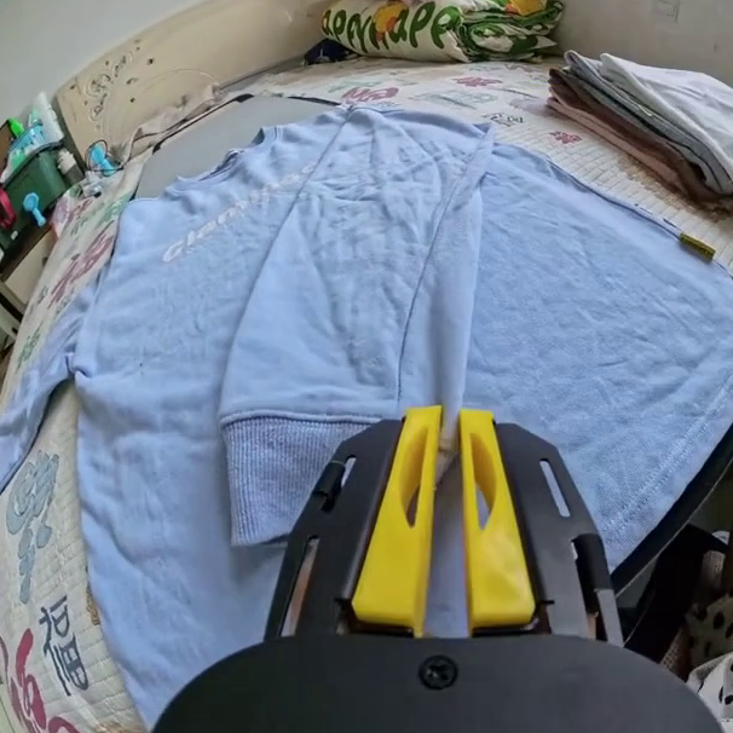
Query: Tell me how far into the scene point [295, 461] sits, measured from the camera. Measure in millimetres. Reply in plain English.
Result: From the viewpoint of this photo, point [295, 461] is 223 millimetres away.
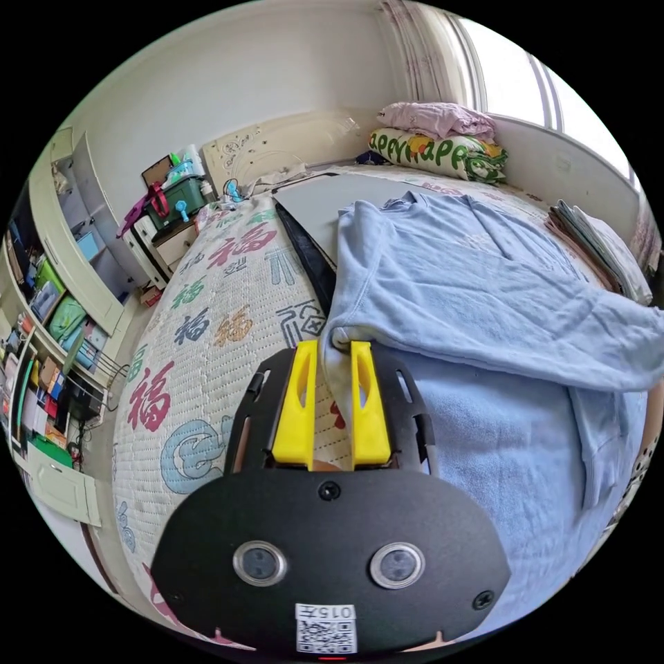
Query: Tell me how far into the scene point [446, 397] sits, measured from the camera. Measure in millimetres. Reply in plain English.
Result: From the viewpoint of this photo, point [446, 397] is 162 millimetres away.
